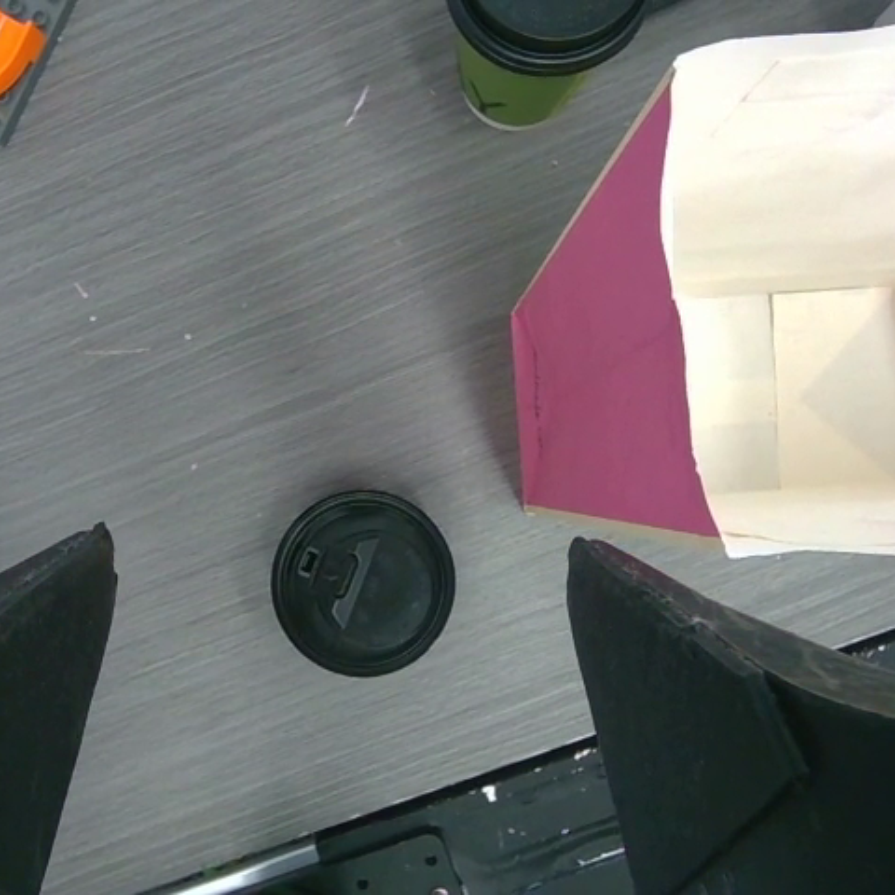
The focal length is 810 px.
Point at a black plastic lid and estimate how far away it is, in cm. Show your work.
Pixel: (536, 36)
Opposite edges: (465, 37), (631, 37)
Size in the image = 631 − 465 = 166 px
True size ≈ 6.9 cm
Depth = focal length × true size ÷ size in the image = 810 × 6.9 ÷ 166 = 33.7 cm
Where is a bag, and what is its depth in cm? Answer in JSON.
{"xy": [826, 317], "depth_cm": 43.6}
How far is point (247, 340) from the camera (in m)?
0.454
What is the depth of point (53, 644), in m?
0.119
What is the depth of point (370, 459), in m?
0.450
